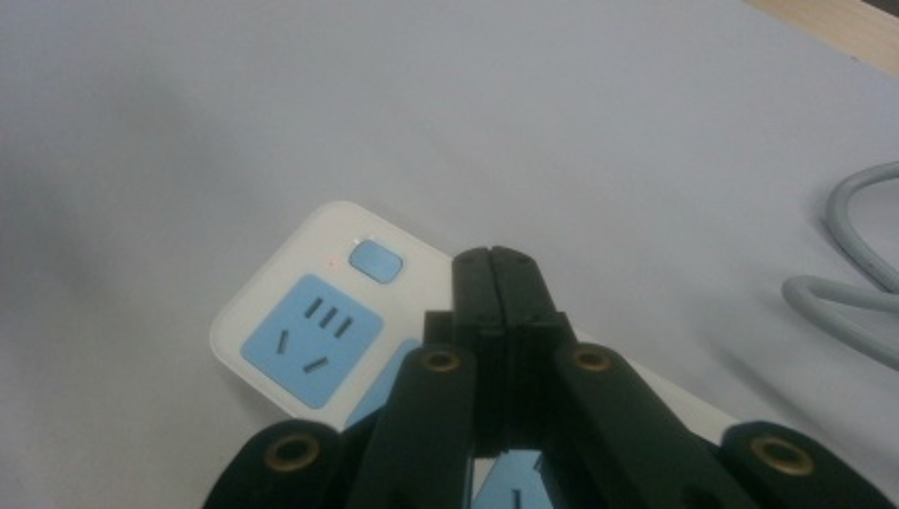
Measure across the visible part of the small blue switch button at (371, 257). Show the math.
Real size ≈ 1.8 cm
Edges: (355, 248), (397, 273)
Size in pixels = √((397 − 355)² + (273 − 248)²) = 49 px
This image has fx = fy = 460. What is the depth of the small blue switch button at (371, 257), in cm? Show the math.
Distance = focal length × real size ÷ size in pixels = 460 × 1.8 ÷ 49 = 16.9 cm
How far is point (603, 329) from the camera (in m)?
0.179
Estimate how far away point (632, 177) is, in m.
0.212
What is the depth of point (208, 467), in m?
0.156
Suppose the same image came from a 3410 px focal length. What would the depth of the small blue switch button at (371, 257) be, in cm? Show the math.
Distance = focal length × real size ÷ size in pixels = 3410 × 1.8 ÷ 49 = 125.3 cm
